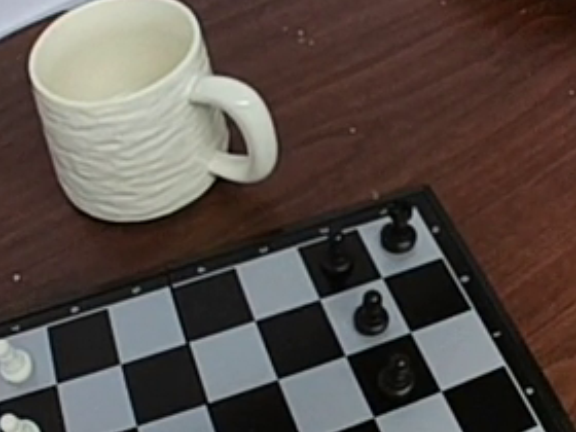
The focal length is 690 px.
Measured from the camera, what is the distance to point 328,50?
454mm

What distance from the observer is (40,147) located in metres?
0.415

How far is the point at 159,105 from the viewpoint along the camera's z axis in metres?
0.321

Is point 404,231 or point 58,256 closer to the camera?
point 404,231

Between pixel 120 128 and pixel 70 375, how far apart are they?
0.116m

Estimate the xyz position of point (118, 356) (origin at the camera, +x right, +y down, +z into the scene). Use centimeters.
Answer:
(-7.8, 6.4, 30.6)

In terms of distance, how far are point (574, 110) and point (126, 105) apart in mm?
275

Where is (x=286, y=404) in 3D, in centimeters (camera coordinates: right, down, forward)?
(-0.1, 8.0, 28.7)

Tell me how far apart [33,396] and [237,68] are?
248mm

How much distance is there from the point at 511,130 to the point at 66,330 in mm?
276

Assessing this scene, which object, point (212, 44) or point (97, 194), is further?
point (212, 44)

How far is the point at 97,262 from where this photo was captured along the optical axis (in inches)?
14.11

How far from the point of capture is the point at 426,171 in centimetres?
38.4

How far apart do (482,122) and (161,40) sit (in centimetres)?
19.5

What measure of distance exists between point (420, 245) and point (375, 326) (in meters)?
0.053

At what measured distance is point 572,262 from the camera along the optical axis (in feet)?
1.119

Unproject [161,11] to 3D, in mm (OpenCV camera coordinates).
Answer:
(-69, -109, 357)

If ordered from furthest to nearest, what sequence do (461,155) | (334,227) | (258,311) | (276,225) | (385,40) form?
1. (385,40)
2. (461,155)
3. (276,225)
4. (334,227)
5. (258,311)

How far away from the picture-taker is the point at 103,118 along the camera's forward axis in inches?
12.36

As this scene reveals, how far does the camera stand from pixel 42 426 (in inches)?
11.24

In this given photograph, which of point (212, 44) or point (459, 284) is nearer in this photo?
point (459, 284)

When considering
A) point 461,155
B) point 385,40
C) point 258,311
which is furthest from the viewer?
point 385,40

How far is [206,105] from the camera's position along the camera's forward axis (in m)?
0.348
